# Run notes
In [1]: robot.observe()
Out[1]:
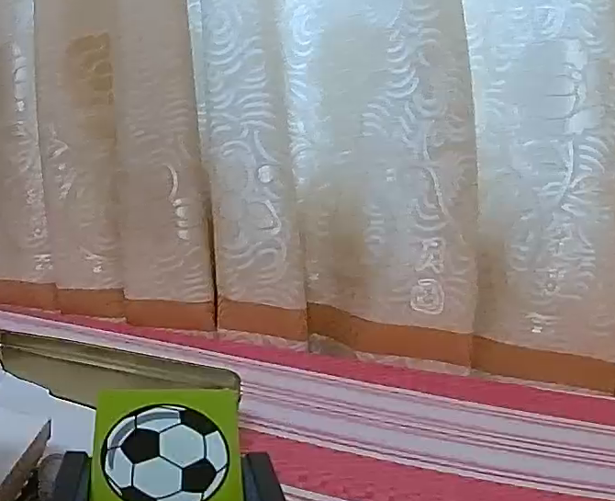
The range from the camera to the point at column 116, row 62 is 0.485m.
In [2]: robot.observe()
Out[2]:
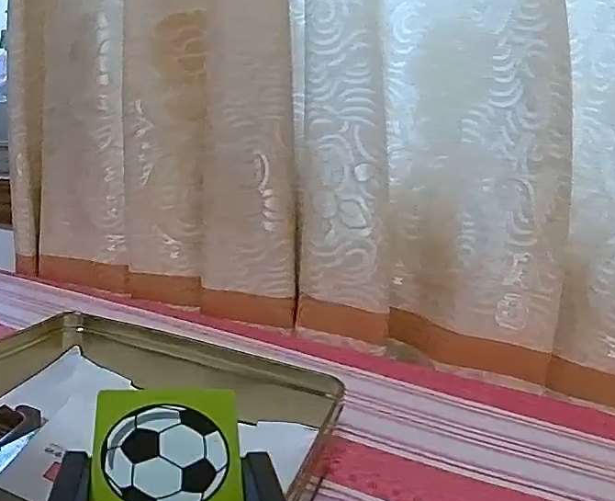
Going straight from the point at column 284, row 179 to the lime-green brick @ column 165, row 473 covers 0.411m.
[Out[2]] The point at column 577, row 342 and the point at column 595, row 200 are 0.125m apart.
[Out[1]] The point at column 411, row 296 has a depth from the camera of 0.493m.
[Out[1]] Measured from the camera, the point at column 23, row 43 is 0.491m away.
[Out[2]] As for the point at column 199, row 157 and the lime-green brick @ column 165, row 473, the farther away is the point at column 199, row 157.
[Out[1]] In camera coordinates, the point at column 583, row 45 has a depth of 0.413m.
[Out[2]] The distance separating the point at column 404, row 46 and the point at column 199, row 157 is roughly 0.220m.
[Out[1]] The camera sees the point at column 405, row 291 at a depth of 0.494m.
